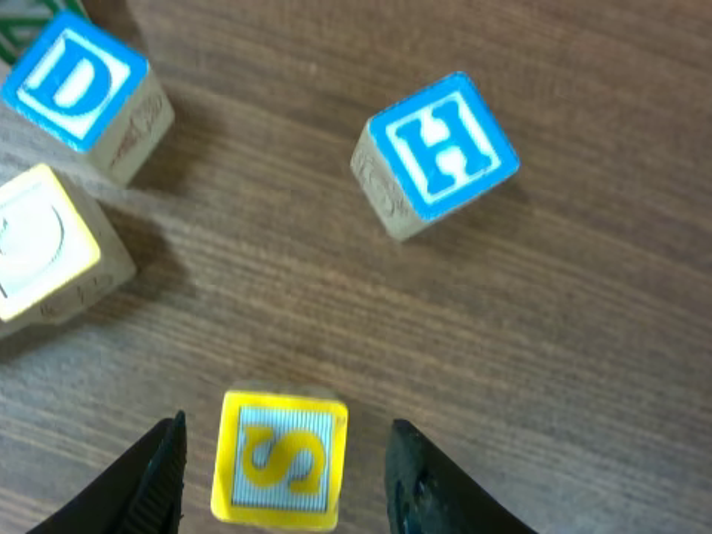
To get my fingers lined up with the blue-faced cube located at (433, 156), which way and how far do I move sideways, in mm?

37 mm right

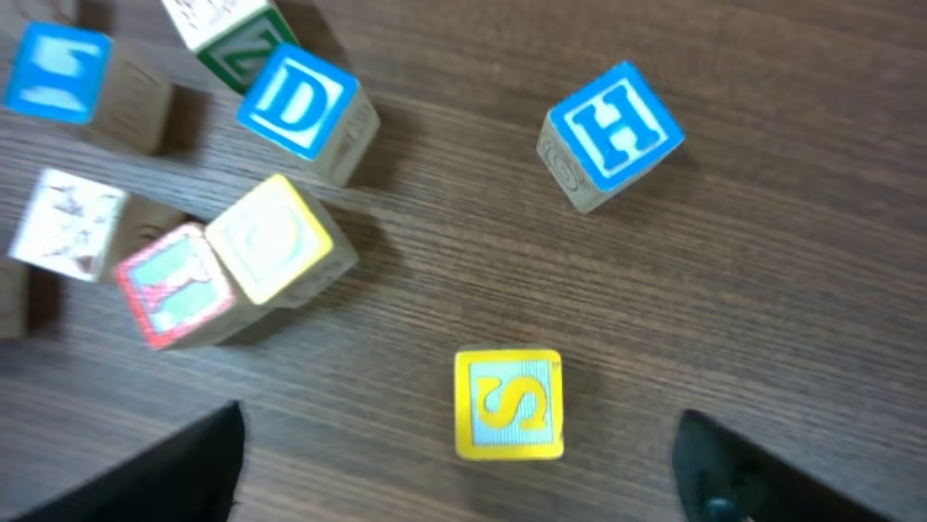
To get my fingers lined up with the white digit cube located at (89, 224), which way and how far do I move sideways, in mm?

114 mm left

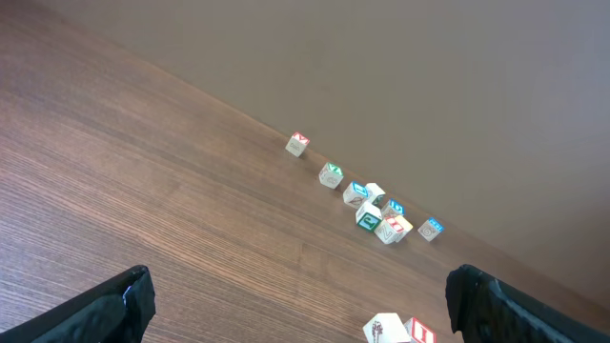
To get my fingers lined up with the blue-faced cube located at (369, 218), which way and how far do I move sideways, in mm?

98 mm right

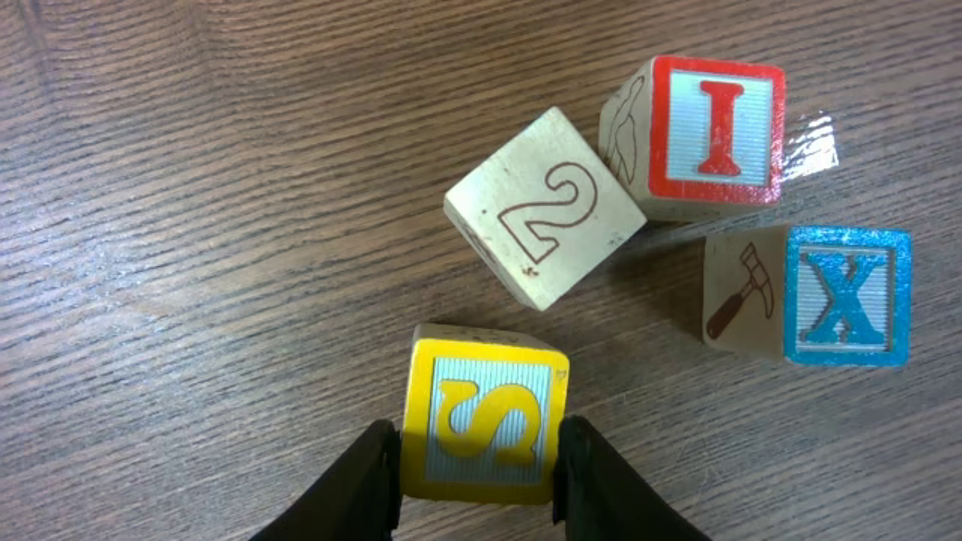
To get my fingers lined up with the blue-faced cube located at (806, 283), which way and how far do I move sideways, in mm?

68 mm right

